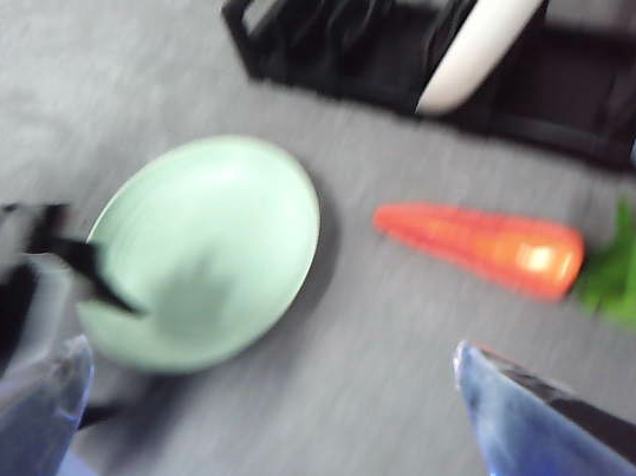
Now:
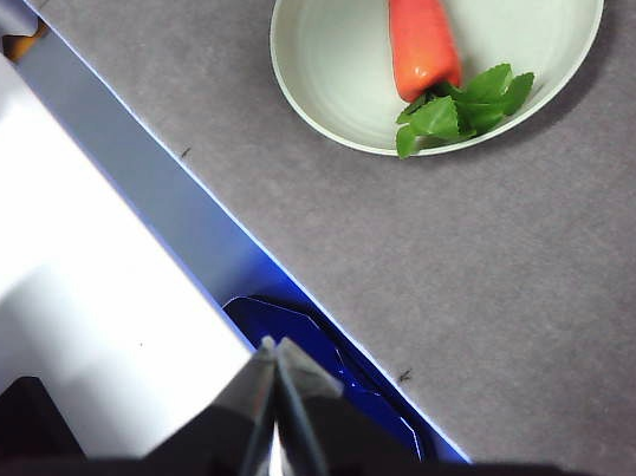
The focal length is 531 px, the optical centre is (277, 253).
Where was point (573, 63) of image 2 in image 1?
[306, 266]
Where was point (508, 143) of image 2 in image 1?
[280, 334]
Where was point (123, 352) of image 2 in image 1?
out of view
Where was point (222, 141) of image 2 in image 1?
hidden
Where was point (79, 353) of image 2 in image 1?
out of view
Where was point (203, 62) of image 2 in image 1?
hidden
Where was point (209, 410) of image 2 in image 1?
on the gripper
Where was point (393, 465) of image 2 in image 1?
on the gripper
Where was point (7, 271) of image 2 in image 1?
out of view
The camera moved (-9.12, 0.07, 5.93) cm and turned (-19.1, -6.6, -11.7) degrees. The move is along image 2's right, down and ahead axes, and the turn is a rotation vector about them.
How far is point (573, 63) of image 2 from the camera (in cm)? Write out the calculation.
Same point in image 1: (306, 266)
Lens distortion: small
Without the rotation = (306, 266) rotated by (19.1, 6.6, 11.7) degrees = (386, 96)
Disparity in x = 386 - 573 = -187 px
Pixels from centre = 386 - 277 = 109 px
Depth = (focal length × move right - pixels from centre × move ahead) / disparity = (531 × (-9.12) - 109 × 5.93) / (-187) = (-4842.72 - 646.37) / (-187) = -5489.09 / (-187) = 29.4 cm
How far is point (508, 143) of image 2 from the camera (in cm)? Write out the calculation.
Same point in image 1: (280, 334)
Lens distortion: small
Without the rotation = (280, 334) rotated by (19.1, 6.6, 11.7) degrees = (343, 162)
Disparity in x = 343 - 508 = -165 px
Pixels from centre = 343 - 277 = 66 px
Depth = (focal length × move right - pixels from centre × move ahead) / disparity = (531 × (-9.12) - 66 × 5.93) / (-165) = (-4842.72 - 391.38) / (-165) = -5234.1 / (-165) = 31.7 cm
